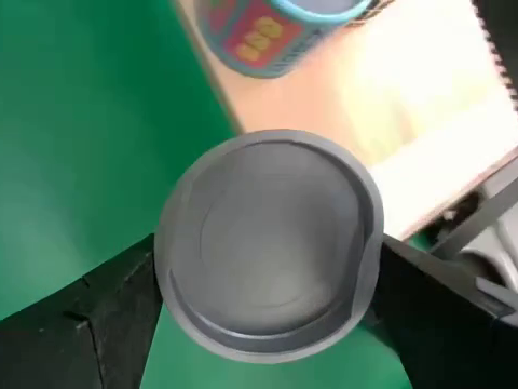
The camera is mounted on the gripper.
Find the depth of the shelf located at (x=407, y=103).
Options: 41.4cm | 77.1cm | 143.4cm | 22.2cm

22.2cm

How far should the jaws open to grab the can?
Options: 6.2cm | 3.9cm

6.2cm

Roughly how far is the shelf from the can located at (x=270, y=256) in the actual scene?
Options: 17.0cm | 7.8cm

17.0cm

